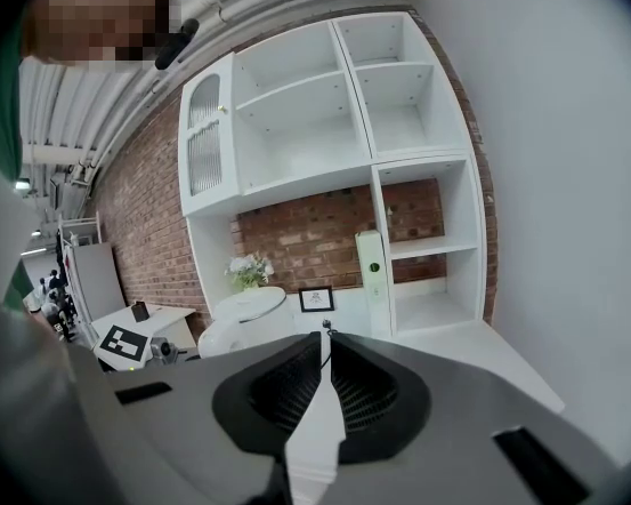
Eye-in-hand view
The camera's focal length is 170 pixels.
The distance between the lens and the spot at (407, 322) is 50 centimeters.
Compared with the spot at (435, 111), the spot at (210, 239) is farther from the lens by 30 centimeters.
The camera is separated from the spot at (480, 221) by 36 centimeters.
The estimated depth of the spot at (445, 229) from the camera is 56 centimeters.
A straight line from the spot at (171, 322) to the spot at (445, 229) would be 160 centimeters long.
